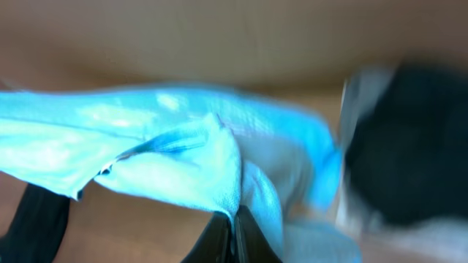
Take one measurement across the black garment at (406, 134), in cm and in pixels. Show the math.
Actual size ≈ 22.1 cm
Endpoints: (406, 63), (406, 223)
Size in the image = 223 − 63 = 160 px
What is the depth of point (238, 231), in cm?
6.9
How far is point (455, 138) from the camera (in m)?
0.308
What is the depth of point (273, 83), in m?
0.520
